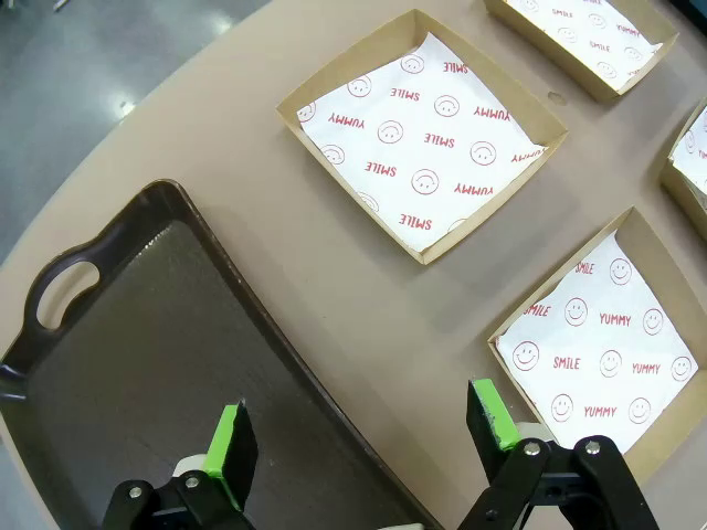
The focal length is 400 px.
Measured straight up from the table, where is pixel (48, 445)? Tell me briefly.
Its height is 0.0 cm.
